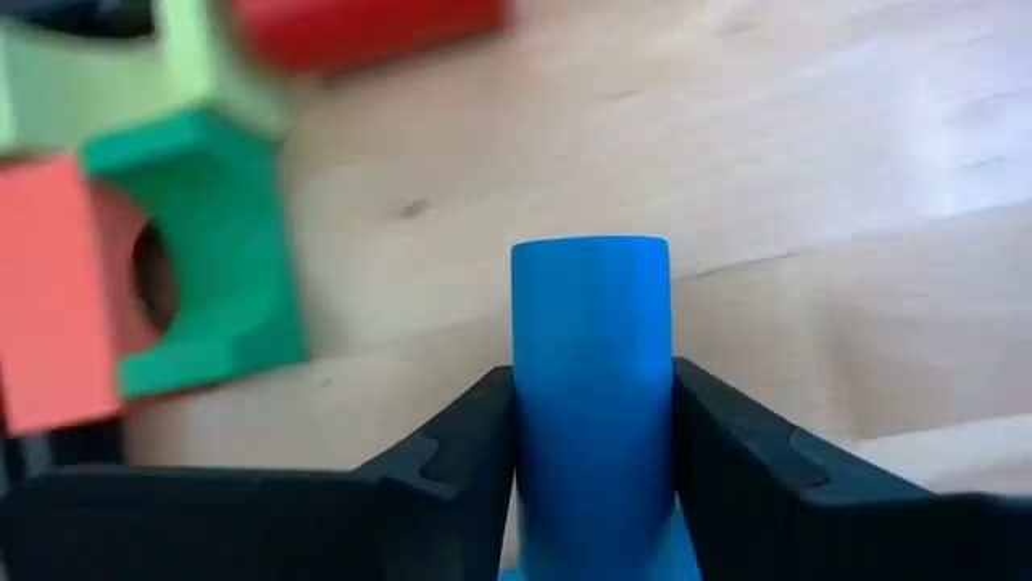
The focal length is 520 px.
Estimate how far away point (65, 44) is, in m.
0.13
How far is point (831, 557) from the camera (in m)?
0.05
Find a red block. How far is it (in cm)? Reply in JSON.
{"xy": [307, 34], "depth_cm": 12.3}
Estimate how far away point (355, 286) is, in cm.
14.5
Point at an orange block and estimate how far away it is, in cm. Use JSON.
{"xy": [73, 323], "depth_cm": 12.3}
